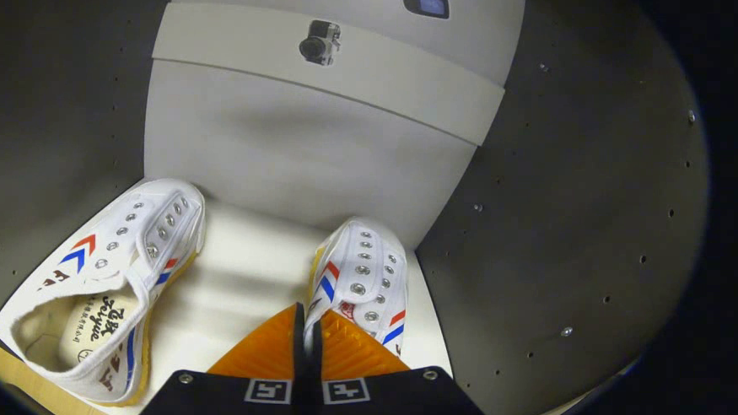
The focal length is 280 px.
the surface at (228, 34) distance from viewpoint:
19 cm
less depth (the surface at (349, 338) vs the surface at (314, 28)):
The surface at (349, 338)
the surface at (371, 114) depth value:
25 cm
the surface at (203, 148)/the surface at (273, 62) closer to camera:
The surface at (273, 62)
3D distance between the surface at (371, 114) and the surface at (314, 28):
11 cm
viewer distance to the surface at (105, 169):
17 cm
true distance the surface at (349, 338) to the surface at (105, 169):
27 cm
